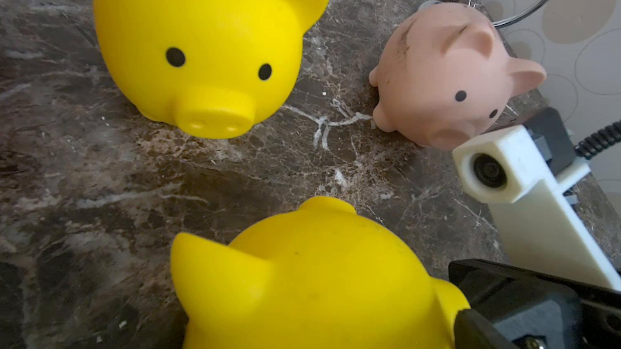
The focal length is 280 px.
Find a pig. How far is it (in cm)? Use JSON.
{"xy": [206, 7], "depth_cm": 10.6}
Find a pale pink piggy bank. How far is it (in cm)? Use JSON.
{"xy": [447, 75], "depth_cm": 19.9}
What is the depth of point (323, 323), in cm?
7.8
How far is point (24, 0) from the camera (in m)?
0.16
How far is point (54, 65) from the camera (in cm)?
15.7
